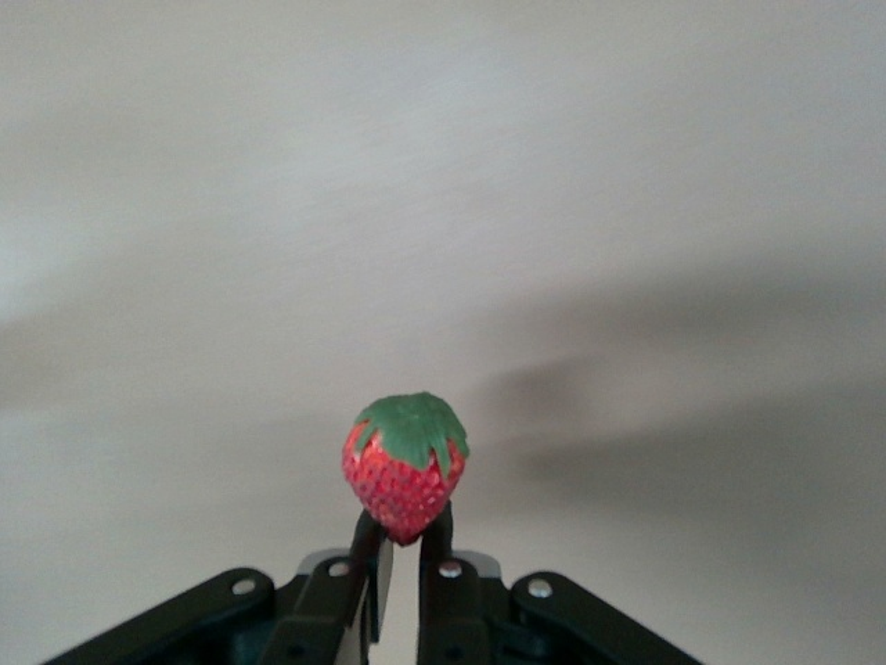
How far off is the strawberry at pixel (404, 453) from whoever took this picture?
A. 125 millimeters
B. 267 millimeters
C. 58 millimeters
A.
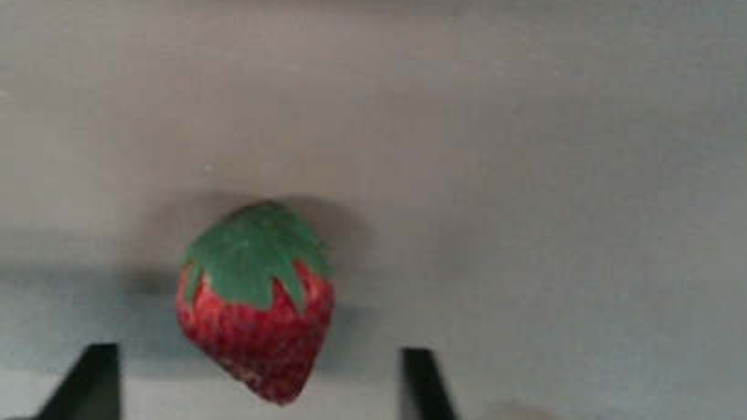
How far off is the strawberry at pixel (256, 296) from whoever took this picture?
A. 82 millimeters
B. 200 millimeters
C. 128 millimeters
C.
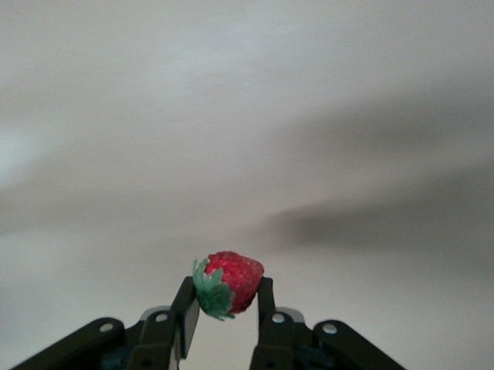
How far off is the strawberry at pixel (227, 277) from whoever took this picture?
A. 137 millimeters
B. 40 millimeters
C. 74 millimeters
A.
